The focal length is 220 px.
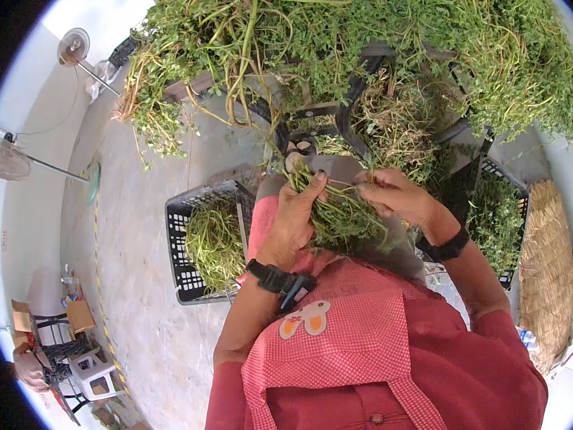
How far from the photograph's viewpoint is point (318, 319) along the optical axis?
0.23 metres

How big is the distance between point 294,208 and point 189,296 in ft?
2.42

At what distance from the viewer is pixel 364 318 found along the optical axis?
0.709 feet

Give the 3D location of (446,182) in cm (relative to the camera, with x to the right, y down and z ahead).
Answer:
(83.0, -17.6, 92.1)

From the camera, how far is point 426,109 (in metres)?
0.84

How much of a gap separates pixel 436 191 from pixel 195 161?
1336mm

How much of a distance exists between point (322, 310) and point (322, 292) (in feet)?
0.20

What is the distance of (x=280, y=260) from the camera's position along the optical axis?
316 mm

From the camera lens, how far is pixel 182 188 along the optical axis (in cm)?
120.7

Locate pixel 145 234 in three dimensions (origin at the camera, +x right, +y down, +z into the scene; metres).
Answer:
(-0.956, 0.121, 1.261)

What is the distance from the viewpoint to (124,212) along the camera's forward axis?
1.38 m

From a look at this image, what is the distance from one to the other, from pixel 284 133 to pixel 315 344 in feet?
2.12

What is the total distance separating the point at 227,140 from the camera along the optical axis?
1209 millimetres

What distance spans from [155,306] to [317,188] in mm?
1292

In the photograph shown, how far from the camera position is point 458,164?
2.965 feet

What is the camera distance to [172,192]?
4.020ft

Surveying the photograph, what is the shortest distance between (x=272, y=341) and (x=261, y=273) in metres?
0.11

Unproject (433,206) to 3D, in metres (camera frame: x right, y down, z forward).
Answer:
(0.196, -0.013, 0.250)
